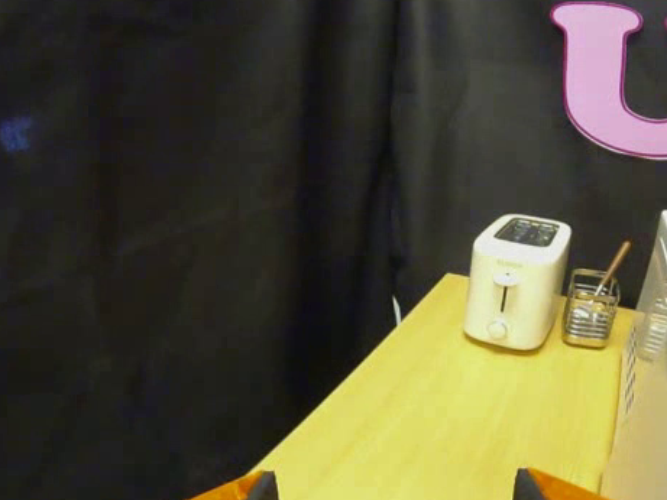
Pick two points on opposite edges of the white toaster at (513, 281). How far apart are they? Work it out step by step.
Actual span: about 12.6 cm
Edge pixels: (469, 273), (559, 290)
Span in pixels = sqrt((559 - 469)^2 + (290 - 273)^2) = 92 px
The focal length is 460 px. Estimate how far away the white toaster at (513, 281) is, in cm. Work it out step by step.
Distance = focal length * actual span / span in pixels = 460 * 12.6 / 92 = 63.0 cm
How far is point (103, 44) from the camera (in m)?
0.334
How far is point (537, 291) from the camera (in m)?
0.595
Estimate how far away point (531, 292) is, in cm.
59.3
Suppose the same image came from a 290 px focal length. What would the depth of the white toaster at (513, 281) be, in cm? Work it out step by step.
Distance = focal length * actual span / span in pixels = 290 * 12.6 / 92 = 39.7 cm
